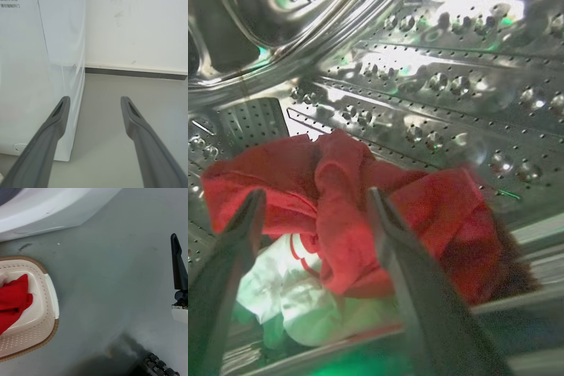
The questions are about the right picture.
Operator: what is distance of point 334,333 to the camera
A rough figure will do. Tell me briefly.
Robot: Point 334,333 appears at a camera distance of 5 inches.
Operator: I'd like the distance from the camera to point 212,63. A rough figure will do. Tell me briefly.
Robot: From where the picture was taken, point 212,63 is about 10 inches away.
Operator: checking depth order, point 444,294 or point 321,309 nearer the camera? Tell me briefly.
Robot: In the depth comparison of point 444,294 and point 321,309, the closer one is point 444,294.
